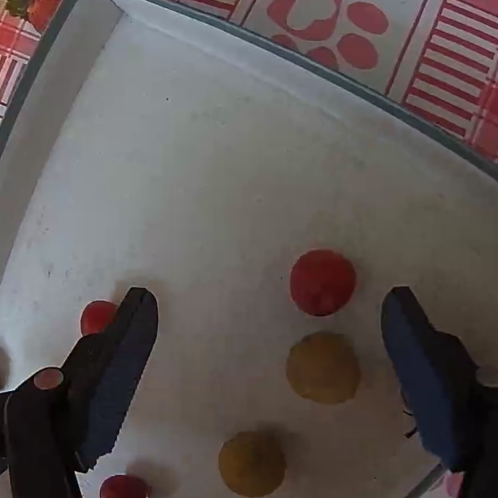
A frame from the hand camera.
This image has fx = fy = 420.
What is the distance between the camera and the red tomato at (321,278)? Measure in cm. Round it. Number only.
13
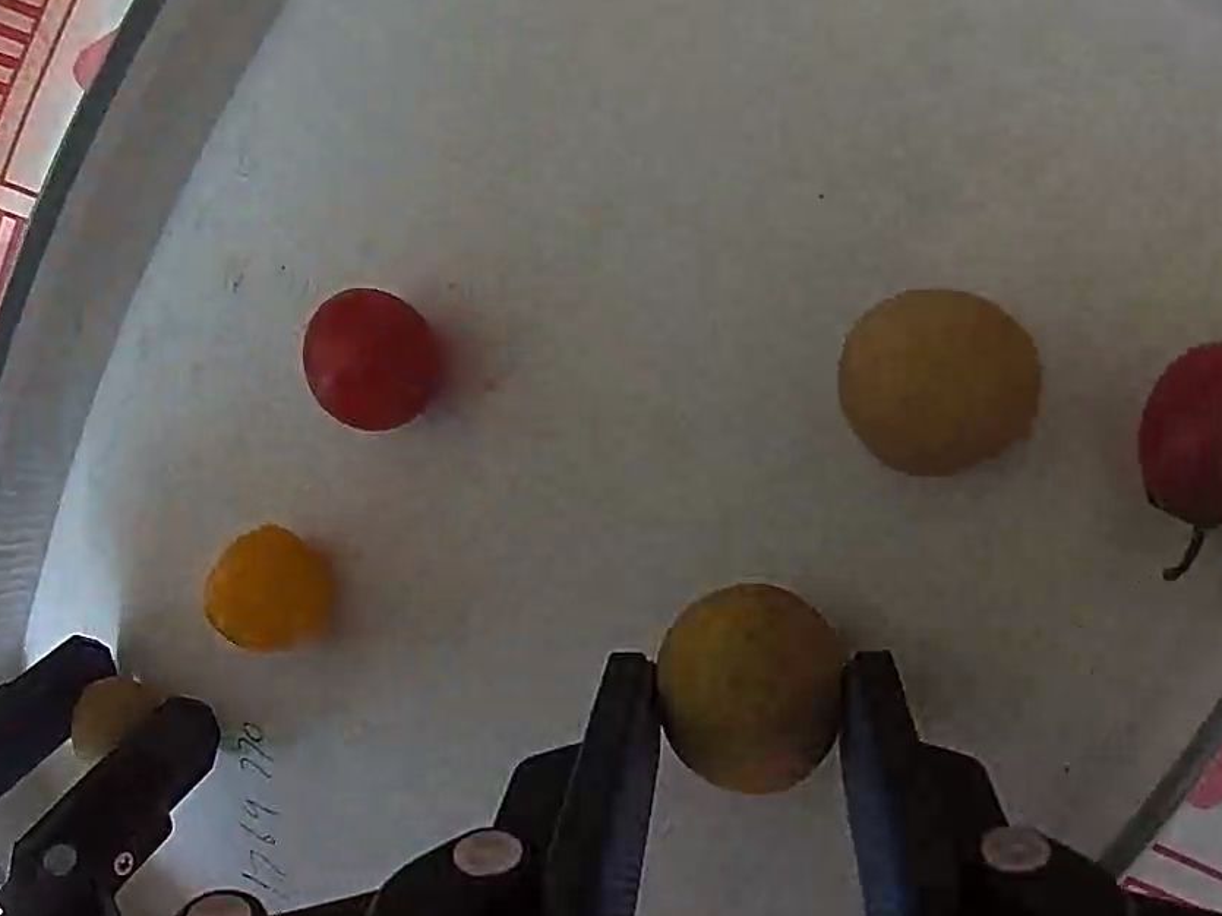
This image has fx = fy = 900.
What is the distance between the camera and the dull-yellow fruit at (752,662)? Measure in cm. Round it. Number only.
11
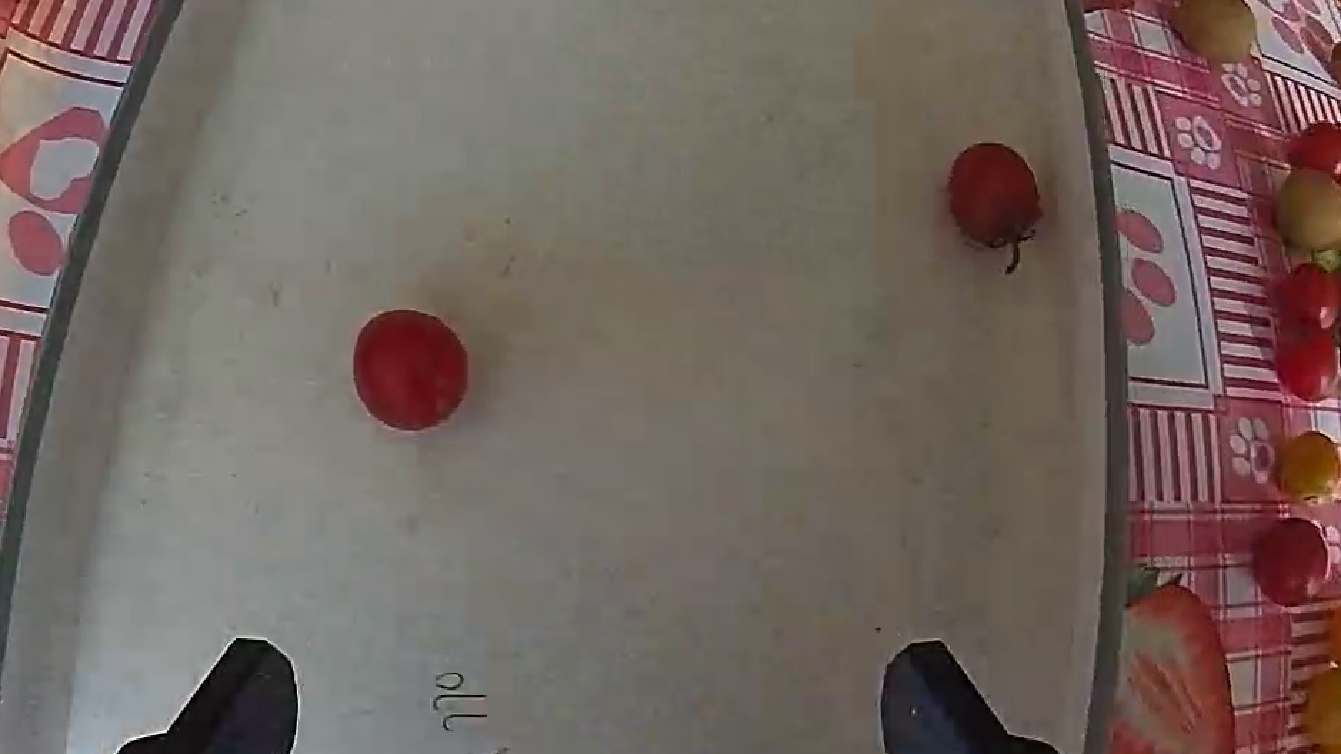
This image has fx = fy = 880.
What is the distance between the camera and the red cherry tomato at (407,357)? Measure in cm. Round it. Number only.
16
